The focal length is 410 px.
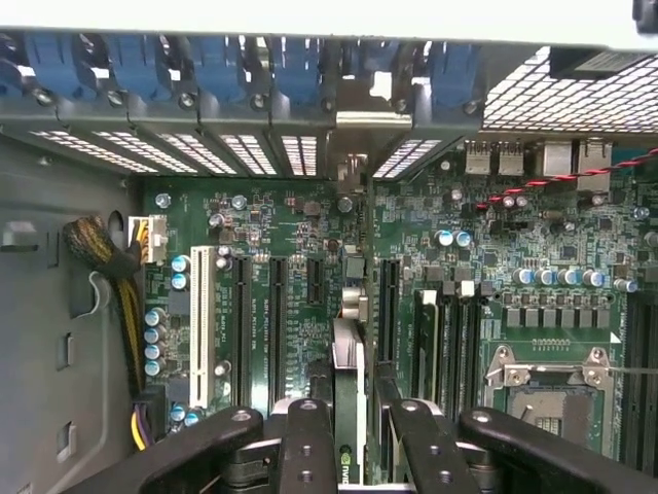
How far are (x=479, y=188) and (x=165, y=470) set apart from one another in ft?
0.670

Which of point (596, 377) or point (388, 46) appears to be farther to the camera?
point (596, 377)

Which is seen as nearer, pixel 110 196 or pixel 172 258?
pixel 110 196

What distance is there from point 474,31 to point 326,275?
0.532ft

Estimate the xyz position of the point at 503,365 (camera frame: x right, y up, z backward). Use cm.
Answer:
(9.9, -6.5, -22.8)

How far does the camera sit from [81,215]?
17.5 cm

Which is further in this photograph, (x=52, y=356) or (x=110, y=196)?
(x=110, y=196)

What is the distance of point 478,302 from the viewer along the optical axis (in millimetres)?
216

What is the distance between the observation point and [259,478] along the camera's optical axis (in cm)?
9.6

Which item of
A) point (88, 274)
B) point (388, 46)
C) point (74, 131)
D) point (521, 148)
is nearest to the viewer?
point (388, 46)

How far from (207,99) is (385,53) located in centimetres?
5.0

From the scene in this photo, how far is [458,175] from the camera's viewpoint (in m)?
0.224

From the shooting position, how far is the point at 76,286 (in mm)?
173

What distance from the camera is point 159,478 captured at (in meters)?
0.077

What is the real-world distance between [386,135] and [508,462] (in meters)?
0.095

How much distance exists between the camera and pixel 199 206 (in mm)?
223

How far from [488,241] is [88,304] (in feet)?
0.679

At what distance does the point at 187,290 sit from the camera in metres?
0.221

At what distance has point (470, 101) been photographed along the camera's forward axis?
0.114m

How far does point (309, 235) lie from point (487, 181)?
104mm

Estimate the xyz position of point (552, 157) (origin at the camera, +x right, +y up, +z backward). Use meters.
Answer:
(0.112, 0.047, -0.199)

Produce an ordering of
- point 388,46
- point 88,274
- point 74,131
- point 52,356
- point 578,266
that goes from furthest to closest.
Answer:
1. point 578,266
2. point 88,274
3. point 52,356
4. point 74,131
5. point 388,46

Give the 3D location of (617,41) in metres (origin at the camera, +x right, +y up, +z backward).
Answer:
(0.056, 0.041, -0.077)
